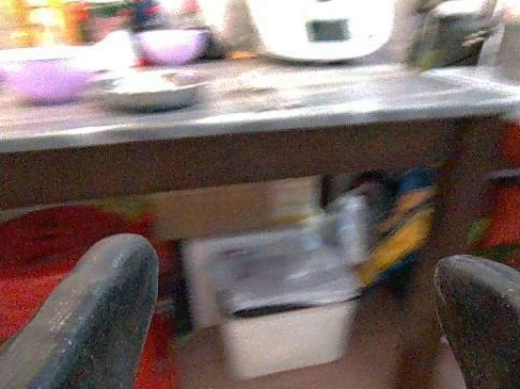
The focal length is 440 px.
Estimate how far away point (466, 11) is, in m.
0.96
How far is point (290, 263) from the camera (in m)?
1.07
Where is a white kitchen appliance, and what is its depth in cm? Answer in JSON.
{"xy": [305, 21], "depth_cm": 89.6}
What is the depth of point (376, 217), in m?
1.12
